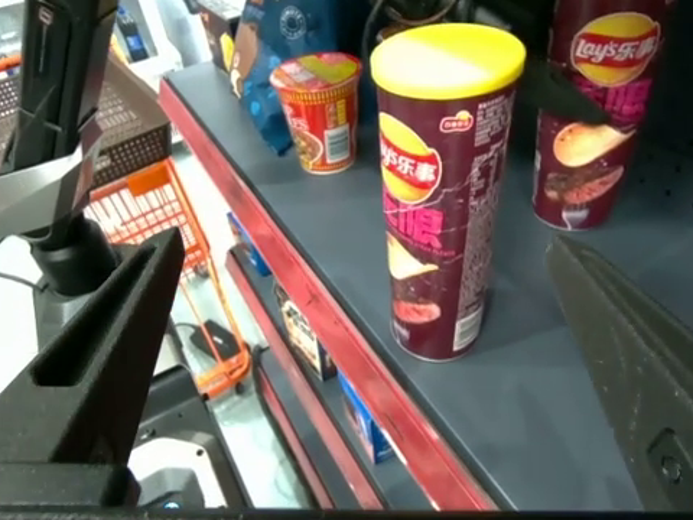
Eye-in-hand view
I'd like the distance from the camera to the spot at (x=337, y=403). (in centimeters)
The spot at (x=337, y=403) appears at a camera distance of 75.4 centimetres.

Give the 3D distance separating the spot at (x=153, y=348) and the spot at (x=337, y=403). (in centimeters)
The actual distance between the spot at (x=153, y=348) and the spot at (x=337, y=403) is close to 68.8 centimetres.

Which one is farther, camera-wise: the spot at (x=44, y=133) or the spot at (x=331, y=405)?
Measured from the camera, the farther of the spot at (x=44, y=133) and the spot at (x=331, y=405) is the spot at (x=331, y=405).

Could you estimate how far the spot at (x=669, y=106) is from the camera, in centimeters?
The estimated depth of the spot at (x=669, y=106) from the camera is 38.4 centimetres.

